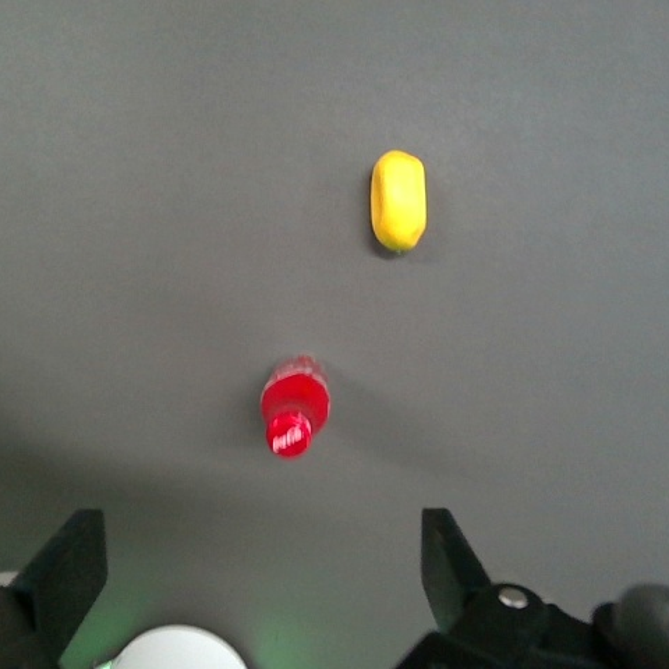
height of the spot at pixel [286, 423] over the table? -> About 7.3 inches.
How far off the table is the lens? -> About 19.8 inches.
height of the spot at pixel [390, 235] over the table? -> About 1.5 inches.
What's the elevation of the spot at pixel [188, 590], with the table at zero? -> About 0.0 inches.
